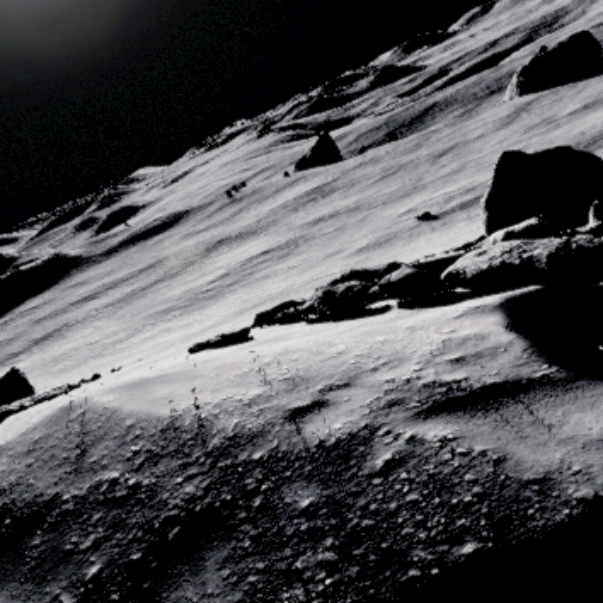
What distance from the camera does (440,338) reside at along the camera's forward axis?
529 cm

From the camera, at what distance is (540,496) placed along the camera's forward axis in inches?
115

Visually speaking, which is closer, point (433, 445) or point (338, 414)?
point (433, 445)

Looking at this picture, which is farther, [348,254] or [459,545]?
[348,254]

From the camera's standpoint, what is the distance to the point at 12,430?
6.98 m

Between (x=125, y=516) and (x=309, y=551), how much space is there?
1802 millimetres

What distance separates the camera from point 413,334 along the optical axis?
5.58m

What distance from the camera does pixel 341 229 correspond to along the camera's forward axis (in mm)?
55576

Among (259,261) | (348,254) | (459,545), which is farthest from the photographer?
(259,261)

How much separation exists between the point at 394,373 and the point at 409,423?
927 millimetres

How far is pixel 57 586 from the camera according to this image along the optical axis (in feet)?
12.5

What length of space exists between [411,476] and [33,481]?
4.07m

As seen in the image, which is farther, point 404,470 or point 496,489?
point 404,470

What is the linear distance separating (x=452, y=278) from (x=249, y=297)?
122 feet

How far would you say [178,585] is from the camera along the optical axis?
11.0 ft

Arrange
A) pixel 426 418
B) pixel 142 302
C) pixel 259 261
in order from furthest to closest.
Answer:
pixel 142 302
pixel 259 261
pixel 426 418

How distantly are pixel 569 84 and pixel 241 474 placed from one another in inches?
3640

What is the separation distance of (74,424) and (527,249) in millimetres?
5005

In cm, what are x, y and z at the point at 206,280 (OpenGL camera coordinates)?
(-1027, 214, -5824)

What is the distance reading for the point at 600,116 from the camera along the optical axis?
55.3 m

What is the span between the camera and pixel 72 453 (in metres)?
5.40

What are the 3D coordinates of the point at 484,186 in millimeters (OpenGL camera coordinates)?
(14773, 9160, -48656)

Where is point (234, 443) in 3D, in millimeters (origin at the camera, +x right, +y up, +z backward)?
(-562, -1185, -4385)
